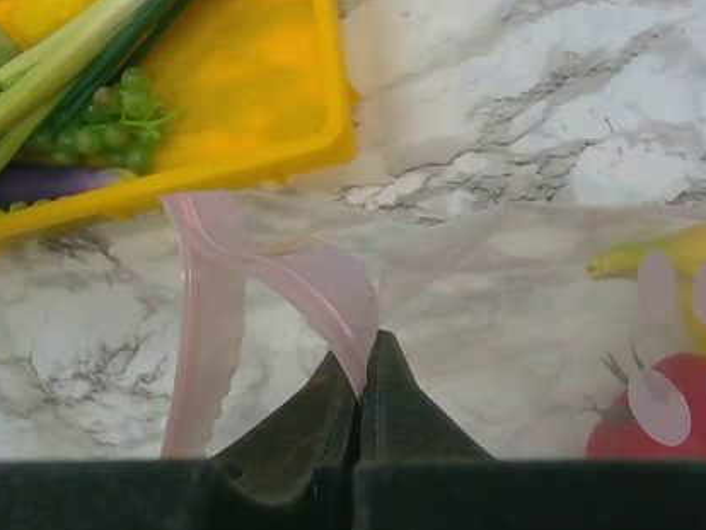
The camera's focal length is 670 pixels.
Question: Please report the distance between the lens and the spot at (318, 115). Report lengths in centimetres. Leave out the unit.
Answer: 45.5

Question: What is the depth value of the spot at (239, 12) in centimetres? Leave out the unit.
Answer: 49.3

Question: Checking: how far is the spot at (517, 205) from my camera right now in centimetres? Leave out the unit.
Answer: 39.9

Question: Which one is more in the foreground, the spot at (522, 437) or the spot at (92, 311)?
Answer: spot at (522, 437)

Question: What's the depth to the spot at (628, 121) in centimetres? Leave out the unit.
Answer: 38.3

